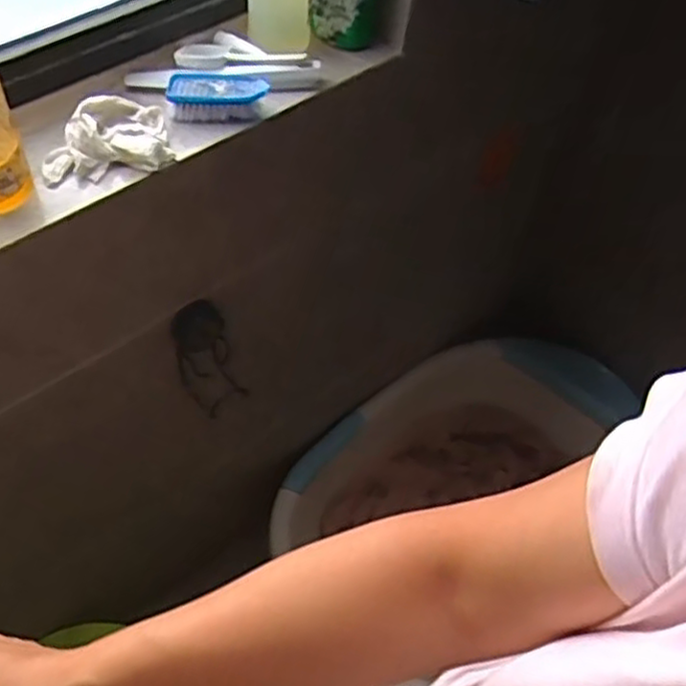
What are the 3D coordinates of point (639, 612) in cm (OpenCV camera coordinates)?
(10.6, 9.9, 28.9)

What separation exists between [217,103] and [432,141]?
1.416 ft

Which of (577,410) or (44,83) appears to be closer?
(44,83)

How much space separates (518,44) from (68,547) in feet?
2.889

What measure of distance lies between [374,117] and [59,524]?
67.8cm

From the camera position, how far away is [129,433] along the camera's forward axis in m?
0.963

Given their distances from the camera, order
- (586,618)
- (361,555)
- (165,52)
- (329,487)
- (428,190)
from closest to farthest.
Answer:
(586,618) → (361,555) → (165,52) → (428,190) → (329,487)

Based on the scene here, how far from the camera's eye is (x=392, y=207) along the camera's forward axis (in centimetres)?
109.5

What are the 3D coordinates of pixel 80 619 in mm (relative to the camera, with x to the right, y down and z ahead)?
(-413, 437, 1102)

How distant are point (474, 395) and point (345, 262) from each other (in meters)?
0.602

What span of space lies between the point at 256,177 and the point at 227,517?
0.670 metres

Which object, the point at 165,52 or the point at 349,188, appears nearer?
the point at 165,52

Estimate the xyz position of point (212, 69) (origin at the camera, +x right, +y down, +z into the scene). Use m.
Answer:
(-0.130, -0.270, 0.707)

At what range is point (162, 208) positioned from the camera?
690 mm

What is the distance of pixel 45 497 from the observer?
91.6 centimetres

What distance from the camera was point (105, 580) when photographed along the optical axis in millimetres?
1107

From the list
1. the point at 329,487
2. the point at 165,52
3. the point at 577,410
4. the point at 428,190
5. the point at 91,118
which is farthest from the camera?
the point at 577,410

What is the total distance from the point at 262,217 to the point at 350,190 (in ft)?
0.471

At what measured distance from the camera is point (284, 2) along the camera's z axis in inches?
29.06

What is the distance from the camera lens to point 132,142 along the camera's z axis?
0.631 metres

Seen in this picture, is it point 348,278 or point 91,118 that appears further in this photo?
point 348,278

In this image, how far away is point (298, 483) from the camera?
1297 mm

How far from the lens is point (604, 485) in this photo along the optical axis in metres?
0.289
